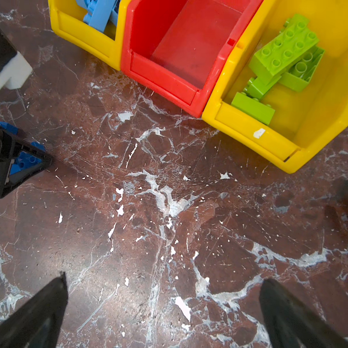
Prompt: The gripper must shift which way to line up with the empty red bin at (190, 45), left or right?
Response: right

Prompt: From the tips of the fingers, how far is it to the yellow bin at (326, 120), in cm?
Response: around 21.6 cm

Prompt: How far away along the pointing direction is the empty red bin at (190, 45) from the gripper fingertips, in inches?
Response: around 10.5 in

